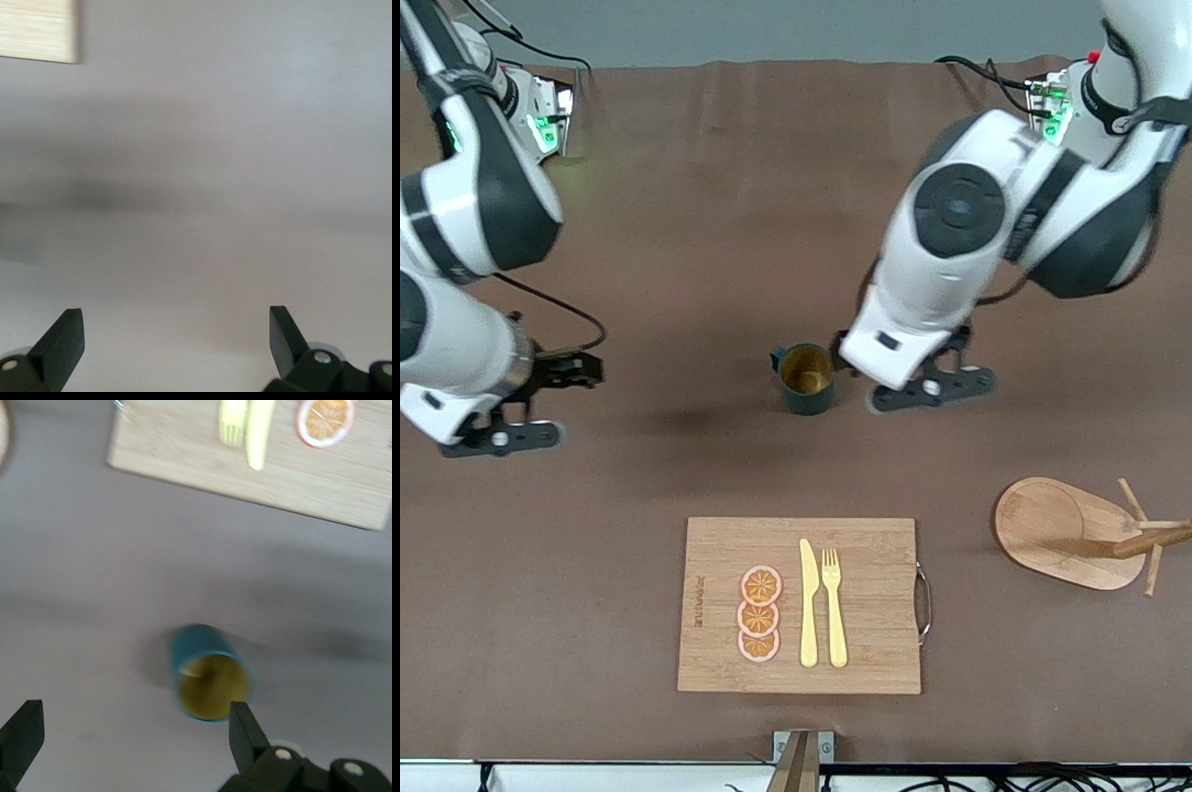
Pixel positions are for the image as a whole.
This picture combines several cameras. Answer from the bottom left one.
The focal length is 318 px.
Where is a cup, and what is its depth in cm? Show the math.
Location: (210, 673)
Endpoints: (202, 624), (218, 721)
Size in pixels = √((218 − 202)² + (721 − 624)²) = 98 px
Actual size ≈ 11.8 cm
Depth = focal length × actual size ÷ size in pixels = 318 × 11.8 ÷ 98 = 38.3 cm
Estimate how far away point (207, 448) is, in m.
0.349
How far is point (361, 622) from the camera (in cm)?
41.3
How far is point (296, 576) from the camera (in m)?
0.398
